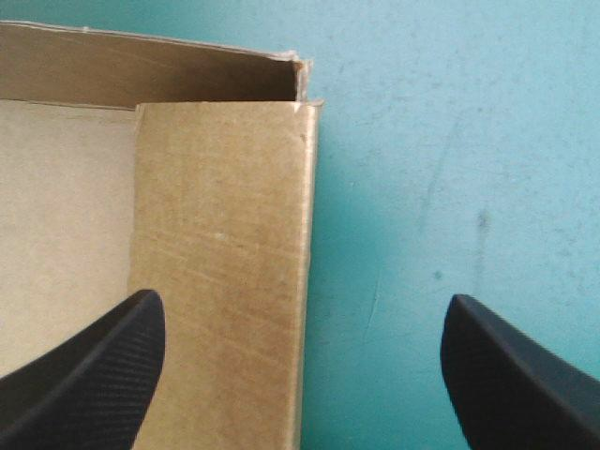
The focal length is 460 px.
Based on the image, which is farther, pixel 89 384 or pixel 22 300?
pixel 22 300

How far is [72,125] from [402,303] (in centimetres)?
20.8

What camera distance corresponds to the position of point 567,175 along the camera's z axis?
0.806ft

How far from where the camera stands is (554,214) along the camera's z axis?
0.248m

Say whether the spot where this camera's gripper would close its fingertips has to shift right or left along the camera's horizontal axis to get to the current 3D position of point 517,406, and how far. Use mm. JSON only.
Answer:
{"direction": "right", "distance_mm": 39}

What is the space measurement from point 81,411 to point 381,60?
0.217 metres

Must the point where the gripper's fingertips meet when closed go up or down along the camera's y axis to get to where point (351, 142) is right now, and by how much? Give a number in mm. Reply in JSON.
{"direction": "up", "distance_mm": 65}

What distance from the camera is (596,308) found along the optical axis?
0.250 meters

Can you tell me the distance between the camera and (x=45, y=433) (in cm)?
6.8

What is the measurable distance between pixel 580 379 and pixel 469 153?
18.1cm

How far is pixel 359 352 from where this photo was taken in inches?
10.25

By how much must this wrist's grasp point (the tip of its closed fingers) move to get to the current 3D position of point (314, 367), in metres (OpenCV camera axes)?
(0.008, 0.061, 0.141)

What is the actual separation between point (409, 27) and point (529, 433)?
0.694 feet

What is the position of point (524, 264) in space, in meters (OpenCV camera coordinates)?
(0.121, 0.033, 0.250)

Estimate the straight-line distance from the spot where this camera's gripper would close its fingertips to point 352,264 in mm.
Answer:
138

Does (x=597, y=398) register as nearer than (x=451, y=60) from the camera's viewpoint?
Yes

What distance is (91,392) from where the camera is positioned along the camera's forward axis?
3.27 inches

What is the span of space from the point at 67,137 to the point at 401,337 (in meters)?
0.217

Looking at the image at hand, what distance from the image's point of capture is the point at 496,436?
0.306 ft

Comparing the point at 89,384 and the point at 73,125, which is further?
the point at 73,125

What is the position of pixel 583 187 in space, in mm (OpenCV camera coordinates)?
(150, -8, 246)

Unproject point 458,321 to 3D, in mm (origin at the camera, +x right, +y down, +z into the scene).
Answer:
(38, 28, 111)

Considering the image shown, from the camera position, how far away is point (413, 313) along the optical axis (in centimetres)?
25.7

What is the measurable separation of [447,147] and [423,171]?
0.018 metres

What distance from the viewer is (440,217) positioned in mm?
252
